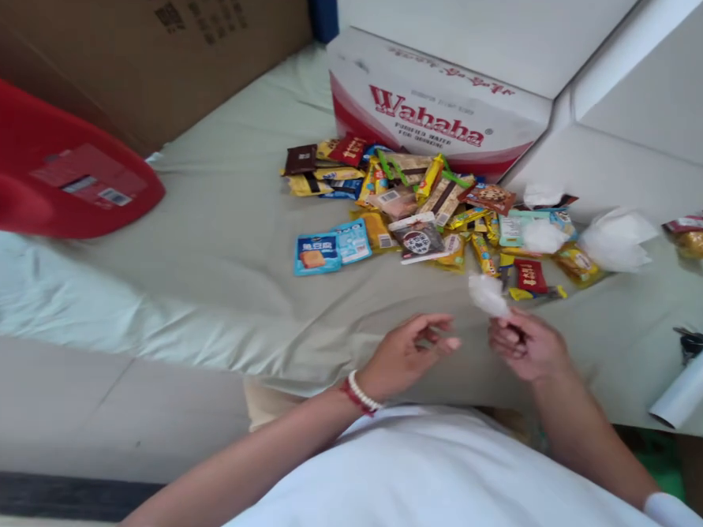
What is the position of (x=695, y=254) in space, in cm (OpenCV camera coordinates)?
(77.3, -2.8, 37.3)

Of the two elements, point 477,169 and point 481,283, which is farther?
point 477,169

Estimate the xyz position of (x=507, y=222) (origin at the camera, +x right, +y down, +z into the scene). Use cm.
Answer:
(27.9, -10.2, 39.8)

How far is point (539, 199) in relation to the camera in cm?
38.5

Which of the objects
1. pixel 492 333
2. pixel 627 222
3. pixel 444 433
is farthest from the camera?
pixel 627 222

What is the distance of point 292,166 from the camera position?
46.4 cm

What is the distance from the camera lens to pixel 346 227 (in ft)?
1.399

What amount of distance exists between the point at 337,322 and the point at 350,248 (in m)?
0.147

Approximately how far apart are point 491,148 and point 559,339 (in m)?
0.404

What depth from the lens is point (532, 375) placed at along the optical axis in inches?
9.91

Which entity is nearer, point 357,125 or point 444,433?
point 444,433

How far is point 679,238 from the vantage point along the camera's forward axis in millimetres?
403

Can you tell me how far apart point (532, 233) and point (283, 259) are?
42.7 centimetres

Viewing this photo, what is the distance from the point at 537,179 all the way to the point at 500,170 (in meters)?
0.075

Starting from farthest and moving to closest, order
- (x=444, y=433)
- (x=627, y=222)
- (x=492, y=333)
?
(x=627, y=222)
(x=492, y=333)
(x=444, y=433)

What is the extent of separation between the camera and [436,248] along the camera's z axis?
1.266ft

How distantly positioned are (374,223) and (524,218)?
0.274m

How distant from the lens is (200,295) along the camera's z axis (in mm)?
419

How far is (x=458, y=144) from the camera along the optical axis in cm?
39.7

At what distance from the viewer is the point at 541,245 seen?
0.369 metres

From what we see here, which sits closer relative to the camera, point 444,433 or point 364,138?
point 444,433

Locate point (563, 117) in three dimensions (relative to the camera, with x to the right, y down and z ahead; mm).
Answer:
(290, -275, 281)

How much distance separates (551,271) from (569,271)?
0.037 meters
